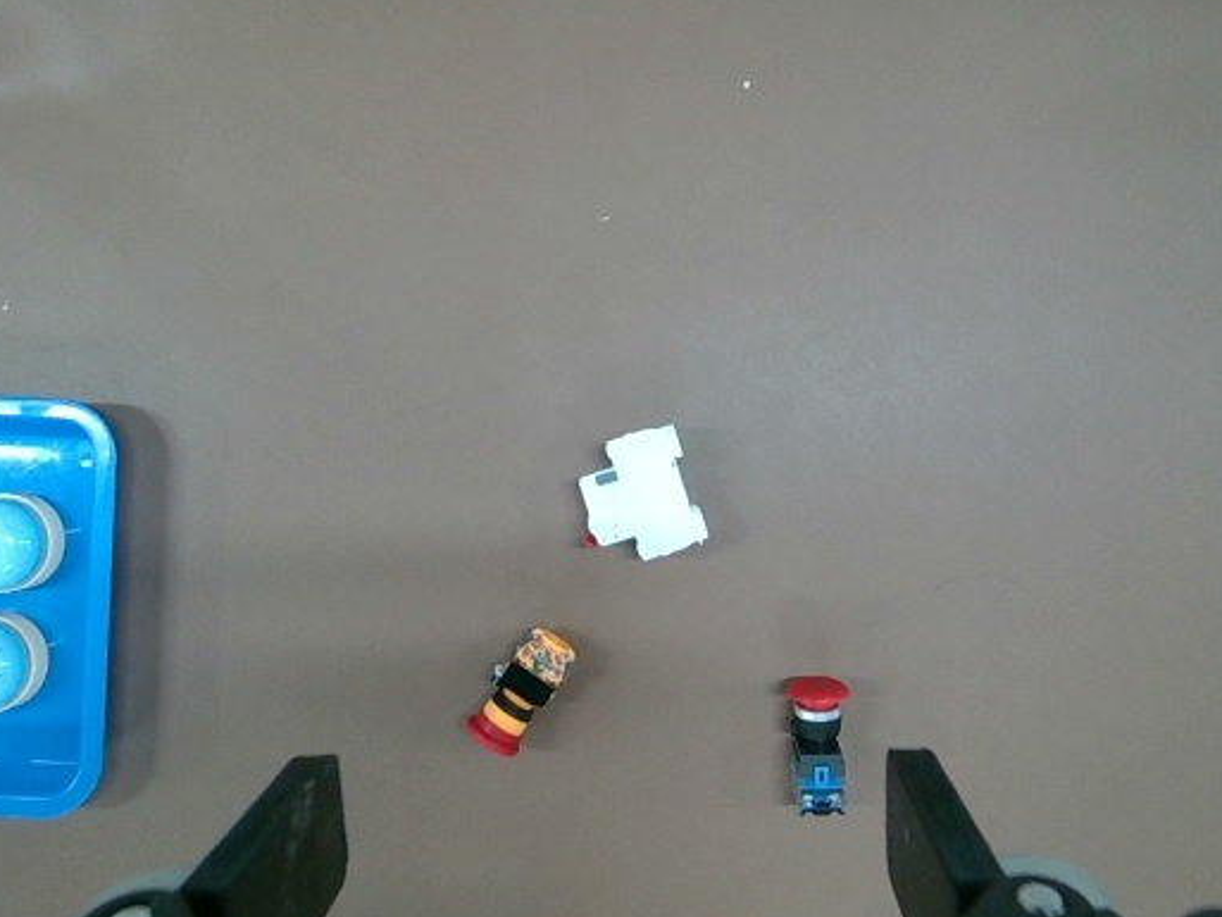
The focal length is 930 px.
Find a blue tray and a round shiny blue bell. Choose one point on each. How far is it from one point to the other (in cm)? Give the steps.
Blue tray: at (27, 760), depth: about 59.9 cm
Round shiny blue bell: at (5, 541), depth: about 56.8 cm
Difference in the image plane: about 14.8 cm
Depth difference = 59.9 - 56.8 = 3.1 cm
Straight-line distance = sqrt(difference in the image plane^2 + depth difference^2) = sqrt(14.8^2 + 3.1^2) = 15.1 cm
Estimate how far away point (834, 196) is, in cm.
59.8
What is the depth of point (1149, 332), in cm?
59.2
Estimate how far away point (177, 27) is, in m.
0.609
